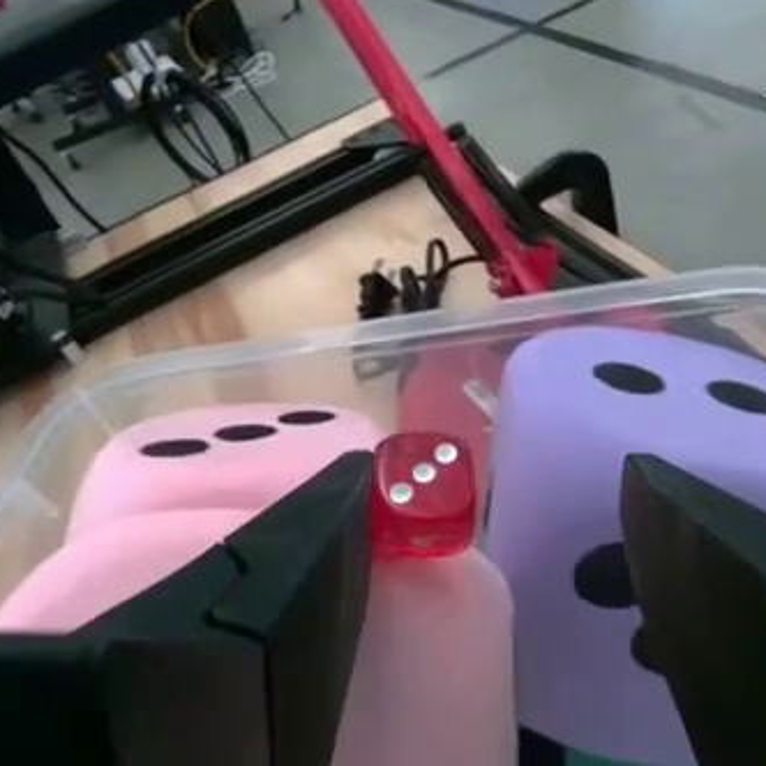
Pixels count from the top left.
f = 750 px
**aligned with the purple die at pixel x=614, y=393 within 1 centimeter? (yes/no)**
no

**What's the along-axis gap between the gripper tips and the purple die at pixel x=614, y=393?**
5.4 centimeters

